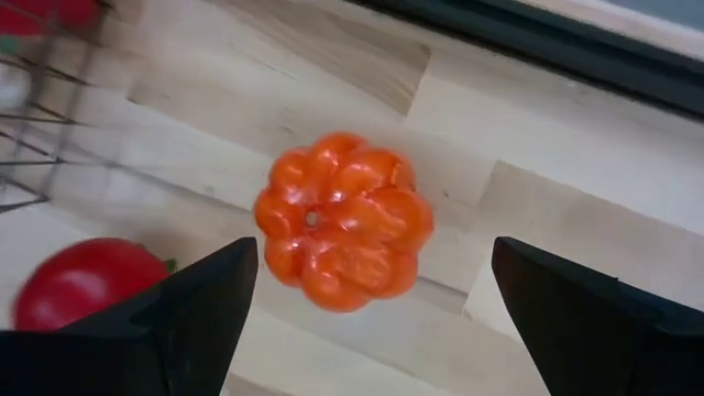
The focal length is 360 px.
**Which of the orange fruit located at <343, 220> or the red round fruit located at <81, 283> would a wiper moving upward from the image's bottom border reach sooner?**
The red round fruit

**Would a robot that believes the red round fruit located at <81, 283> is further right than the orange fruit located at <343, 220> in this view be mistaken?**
Yes

